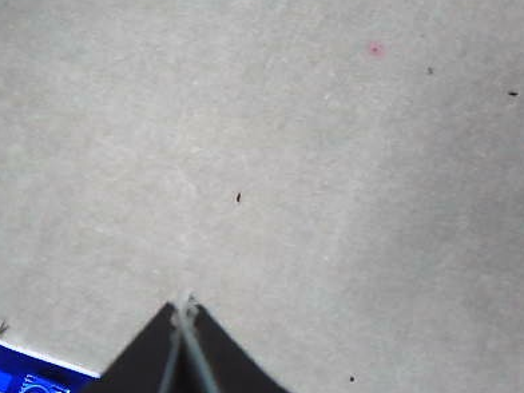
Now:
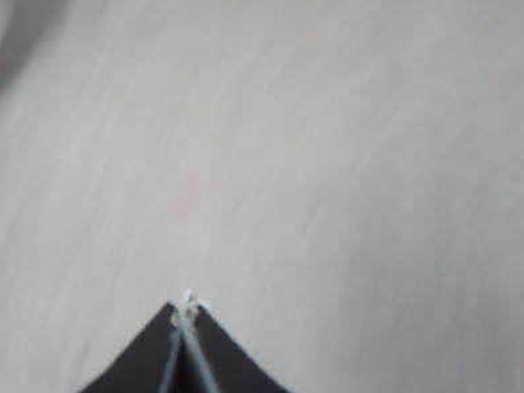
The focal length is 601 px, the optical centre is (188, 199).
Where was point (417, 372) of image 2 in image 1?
out of view
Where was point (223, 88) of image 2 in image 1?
out of view
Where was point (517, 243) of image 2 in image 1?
out of view
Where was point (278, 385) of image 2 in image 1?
on the gripper
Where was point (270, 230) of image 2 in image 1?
[460, 103]
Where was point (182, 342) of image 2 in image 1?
on the gripper
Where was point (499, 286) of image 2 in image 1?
out of view
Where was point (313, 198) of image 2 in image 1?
[518, 76]
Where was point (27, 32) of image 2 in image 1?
out of view
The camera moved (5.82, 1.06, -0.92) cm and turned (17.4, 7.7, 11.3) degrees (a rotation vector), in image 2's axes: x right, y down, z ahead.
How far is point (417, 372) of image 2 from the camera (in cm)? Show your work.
In image 1: out of view, so can't triangulate
Estimated depth ≈ 36.8 cm
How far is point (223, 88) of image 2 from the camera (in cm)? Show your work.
In image 1: out of view, so can't triangulate
Estimated depth ≈ 47.6 cm
